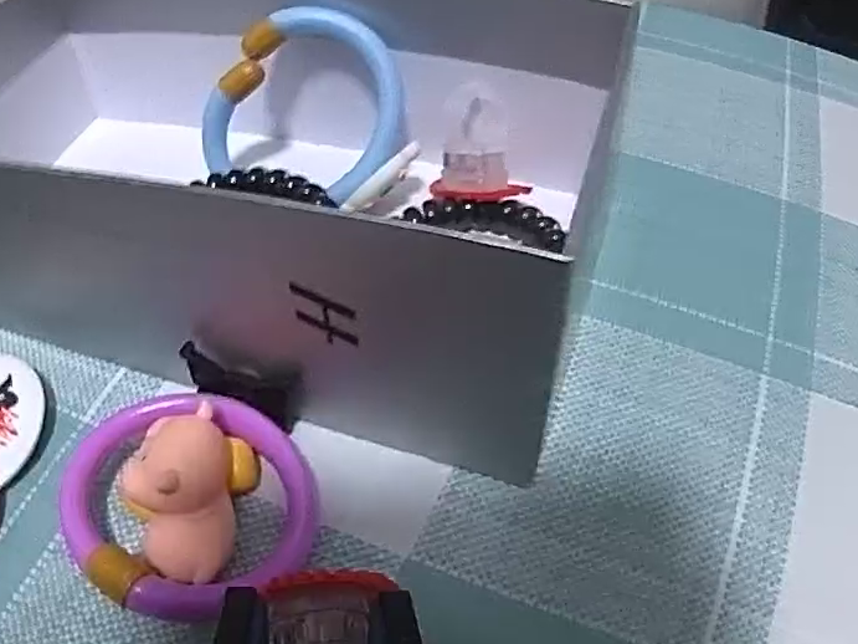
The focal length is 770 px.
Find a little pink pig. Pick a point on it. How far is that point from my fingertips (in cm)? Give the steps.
Where the fingertips would meet: pixel (326, 626), depth ~ 12.9 cm
Little pink pig: pixel (171, 481), depth ~ 14.0 cm
Forward = object depth - fingertip depth = 14.0 - 12.9 = 1.1 cm
Right of the fingertips ~ -2.9 cm
Down from the fingertips ~ -2.4 cm
Straight-line distance = sqrt(forward**2 + right**2 + down**2) = sqrt(1.1**2 + (-2.9)**2 + (-2.4)**2) = 3.9 cm
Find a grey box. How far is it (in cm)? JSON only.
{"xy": [47, 239], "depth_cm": 15.1}
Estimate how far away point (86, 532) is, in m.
0.147
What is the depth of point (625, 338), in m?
0.171
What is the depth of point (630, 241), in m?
0.189
